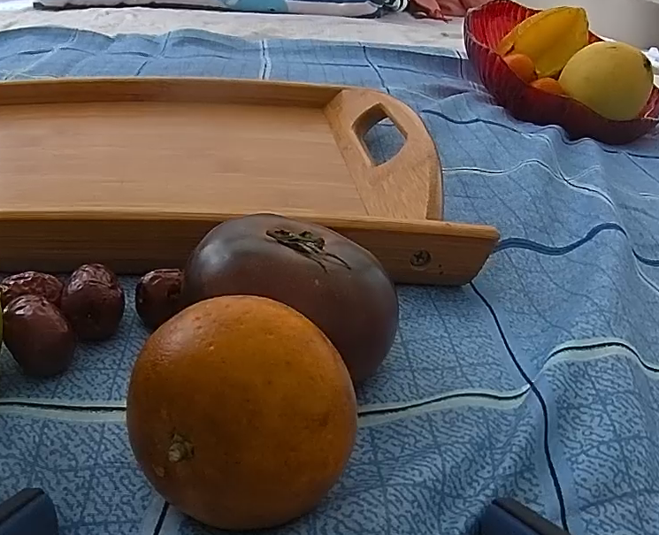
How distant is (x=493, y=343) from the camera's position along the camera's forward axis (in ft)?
0.73

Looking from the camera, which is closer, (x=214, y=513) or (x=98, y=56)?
(x=214, y=513)

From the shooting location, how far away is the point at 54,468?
0.15 metres

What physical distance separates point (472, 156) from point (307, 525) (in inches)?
12.62

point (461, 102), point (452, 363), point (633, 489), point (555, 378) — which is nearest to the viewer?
point (633, 489)

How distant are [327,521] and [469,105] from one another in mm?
460

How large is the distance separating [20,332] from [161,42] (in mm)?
582

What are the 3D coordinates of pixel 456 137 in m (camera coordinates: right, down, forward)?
(0.089, -0.091, 0.448)

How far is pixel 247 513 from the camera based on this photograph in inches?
5.13

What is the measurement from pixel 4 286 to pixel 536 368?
177 millimetres

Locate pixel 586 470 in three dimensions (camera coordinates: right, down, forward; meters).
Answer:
(0.069, 0.051, 0.159)

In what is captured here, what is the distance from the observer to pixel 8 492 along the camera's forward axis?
141mm

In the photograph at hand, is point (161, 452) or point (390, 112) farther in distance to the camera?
point (390, 112)

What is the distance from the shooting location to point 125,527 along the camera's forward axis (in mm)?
137

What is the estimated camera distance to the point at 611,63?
1.743ft

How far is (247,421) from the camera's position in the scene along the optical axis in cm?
12.7

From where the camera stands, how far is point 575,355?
19.4 centimetres

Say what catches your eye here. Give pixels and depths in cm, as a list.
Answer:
- empty wooden tray (113, 154): 34.8 cm
- orange (241, 415): 12.7 cm
- red bowl (564, 83): 56.6 cm
- dark tomato-like fruit (299, 286): 17.7 cm
